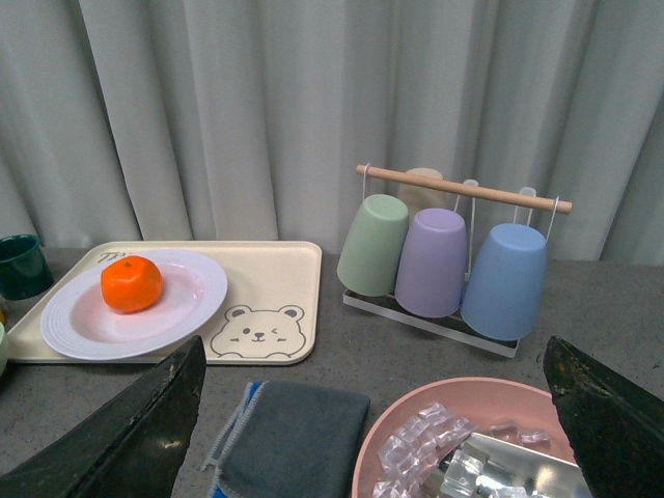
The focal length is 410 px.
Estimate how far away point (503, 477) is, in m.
0.280
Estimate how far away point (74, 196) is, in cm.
65.3
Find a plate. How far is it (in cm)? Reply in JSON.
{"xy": [79, 326], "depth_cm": 50.6}
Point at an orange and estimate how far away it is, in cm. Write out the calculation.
Pixel: (132, 282)
Edge pixels: (119, 259), (144, 309)
Span in the image = sqrt((144 - 119)^2 + (309 - 259)^2) = 56 px
Real span ≈ 7.4 cm
Depth = focal length * real span / span in the image = 410 * 7.4 / 56 = 54.2 cm
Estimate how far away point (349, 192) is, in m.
0.632
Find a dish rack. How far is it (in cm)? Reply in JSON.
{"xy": [450, 327], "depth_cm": 50.8}
